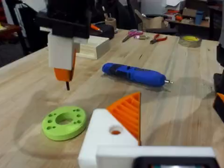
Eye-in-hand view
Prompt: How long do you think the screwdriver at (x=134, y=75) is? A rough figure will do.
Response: about 223mm

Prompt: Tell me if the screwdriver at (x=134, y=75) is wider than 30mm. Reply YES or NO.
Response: YES

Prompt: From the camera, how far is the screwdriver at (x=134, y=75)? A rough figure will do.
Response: about 501mm

